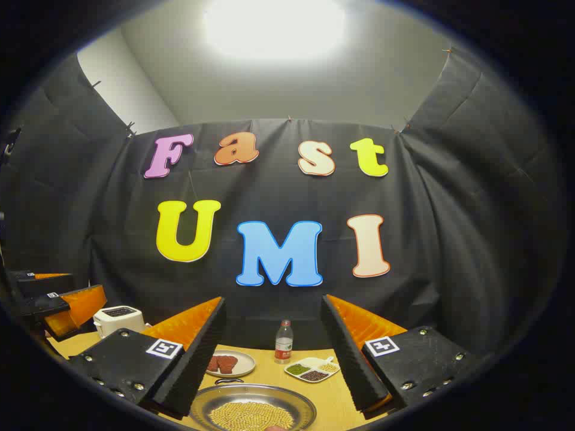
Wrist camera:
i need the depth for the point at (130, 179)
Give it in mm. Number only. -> 755
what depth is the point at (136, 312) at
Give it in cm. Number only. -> 45.0
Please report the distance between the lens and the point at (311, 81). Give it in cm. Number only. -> 177.8
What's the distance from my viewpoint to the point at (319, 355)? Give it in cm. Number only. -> 53.6
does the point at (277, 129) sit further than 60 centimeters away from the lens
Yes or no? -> yes
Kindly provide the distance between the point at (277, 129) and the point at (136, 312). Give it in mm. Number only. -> 1209
